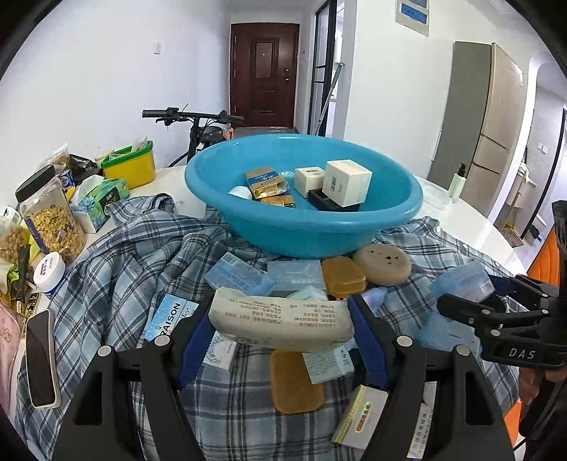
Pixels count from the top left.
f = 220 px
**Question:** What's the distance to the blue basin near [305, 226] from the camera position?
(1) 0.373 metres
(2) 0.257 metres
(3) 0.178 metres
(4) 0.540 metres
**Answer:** 3

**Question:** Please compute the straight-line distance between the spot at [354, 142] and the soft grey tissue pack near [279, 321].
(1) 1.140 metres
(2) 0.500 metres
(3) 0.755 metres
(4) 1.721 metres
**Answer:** 4

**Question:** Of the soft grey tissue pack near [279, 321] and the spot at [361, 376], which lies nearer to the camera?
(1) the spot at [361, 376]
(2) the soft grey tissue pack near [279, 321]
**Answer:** 2

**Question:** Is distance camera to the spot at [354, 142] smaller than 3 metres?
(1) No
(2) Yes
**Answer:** 2

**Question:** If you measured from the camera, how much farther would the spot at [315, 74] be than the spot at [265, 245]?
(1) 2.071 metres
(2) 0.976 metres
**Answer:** 1

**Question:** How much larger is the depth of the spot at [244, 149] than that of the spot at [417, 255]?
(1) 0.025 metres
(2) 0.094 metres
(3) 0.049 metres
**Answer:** 2

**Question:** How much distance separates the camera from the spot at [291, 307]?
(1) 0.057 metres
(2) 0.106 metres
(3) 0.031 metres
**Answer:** 2

